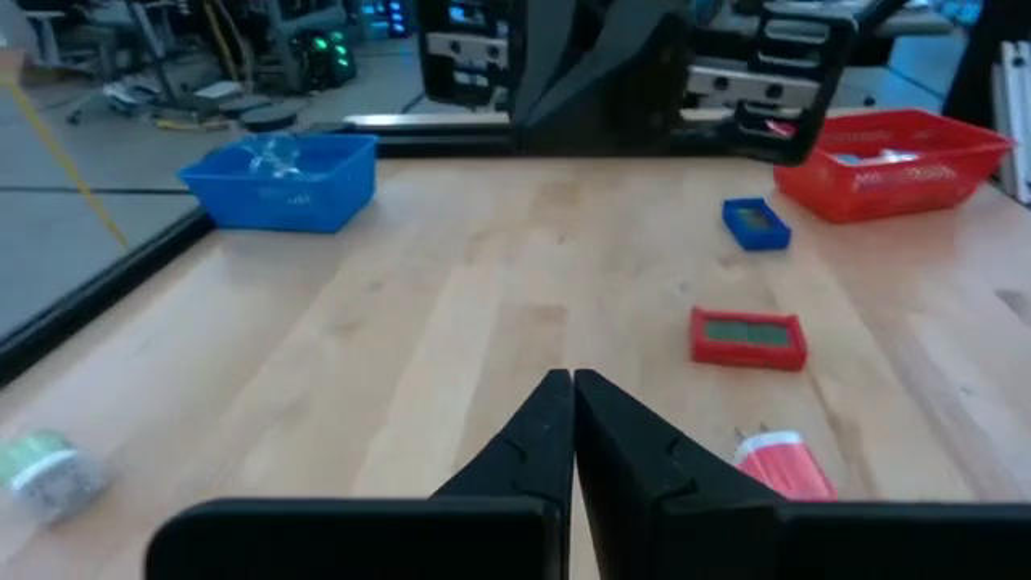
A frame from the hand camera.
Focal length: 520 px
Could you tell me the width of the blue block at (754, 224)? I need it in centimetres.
Best guess: 4.5 centimetres.
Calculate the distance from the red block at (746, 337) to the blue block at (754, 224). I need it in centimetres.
Approximately 14.6 centimetres.
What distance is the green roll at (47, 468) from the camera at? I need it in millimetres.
That's 235 millimetres.
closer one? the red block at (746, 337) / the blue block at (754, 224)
It looks like the red block is nearer.
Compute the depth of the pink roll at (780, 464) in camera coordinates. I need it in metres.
I'd estimate 0.214 metres.
